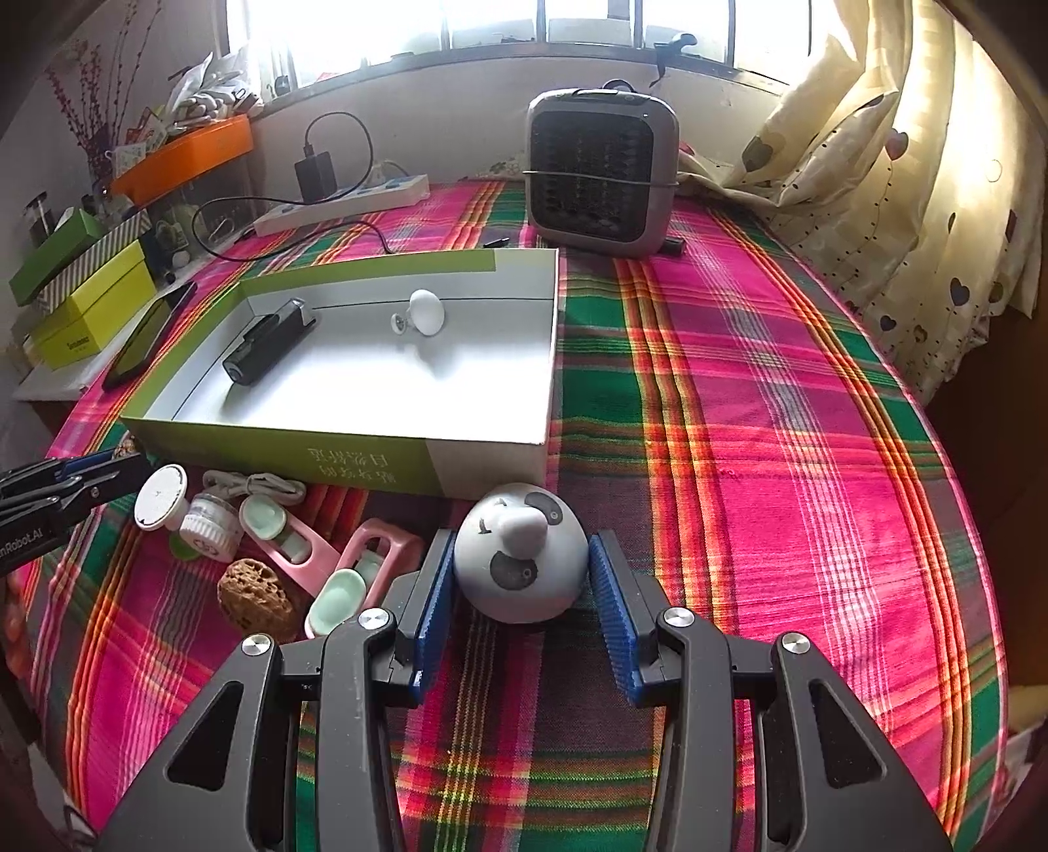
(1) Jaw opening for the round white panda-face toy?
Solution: 0.038 metres
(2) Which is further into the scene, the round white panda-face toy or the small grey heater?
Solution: The small grey heater
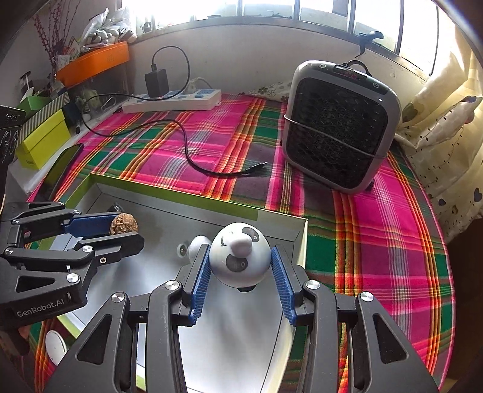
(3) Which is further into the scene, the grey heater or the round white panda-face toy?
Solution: The grey heater
